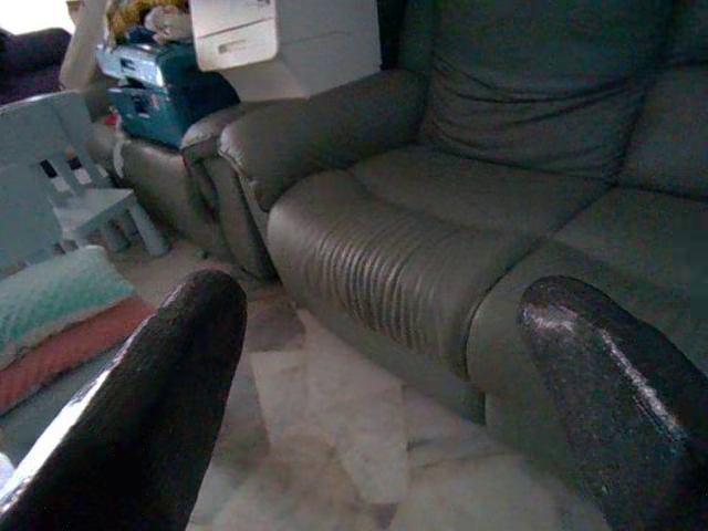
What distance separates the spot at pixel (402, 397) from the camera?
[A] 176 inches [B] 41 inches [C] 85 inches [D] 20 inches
B
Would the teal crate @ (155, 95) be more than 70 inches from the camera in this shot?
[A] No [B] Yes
A
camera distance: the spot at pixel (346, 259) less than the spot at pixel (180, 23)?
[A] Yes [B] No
A
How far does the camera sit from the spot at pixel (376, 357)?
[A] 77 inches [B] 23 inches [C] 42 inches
C
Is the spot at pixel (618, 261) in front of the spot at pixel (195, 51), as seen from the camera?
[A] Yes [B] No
A
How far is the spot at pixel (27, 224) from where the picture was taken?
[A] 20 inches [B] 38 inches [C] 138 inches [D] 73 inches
B
